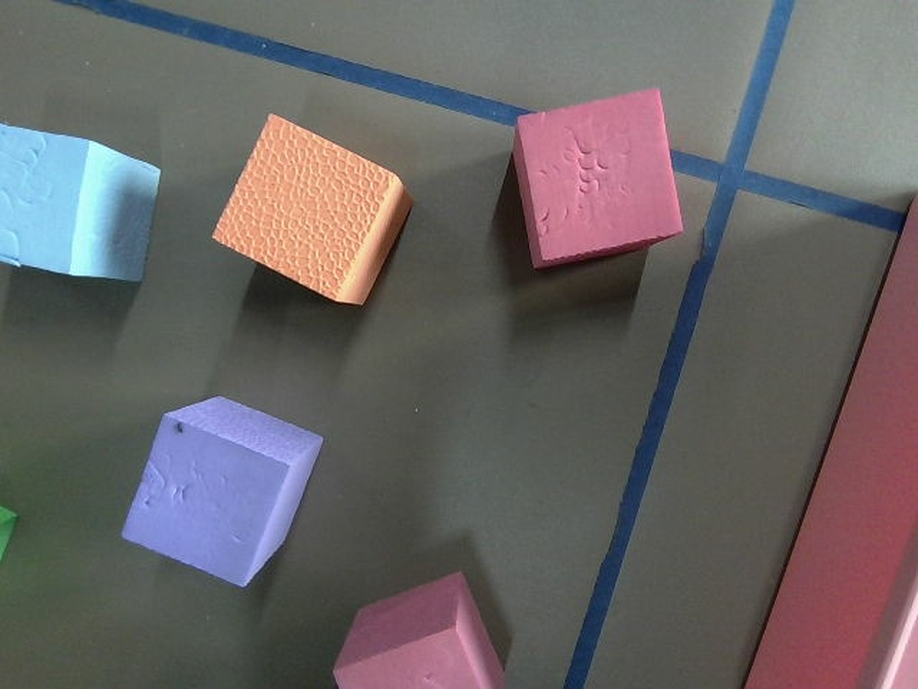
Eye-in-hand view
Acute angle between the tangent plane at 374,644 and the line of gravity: 4 degrees
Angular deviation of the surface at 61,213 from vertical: 89 degrees
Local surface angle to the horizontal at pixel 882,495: 86 degrees
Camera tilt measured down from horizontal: 86 degrees
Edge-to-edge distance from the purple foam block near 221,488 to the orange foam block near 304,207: 7cm
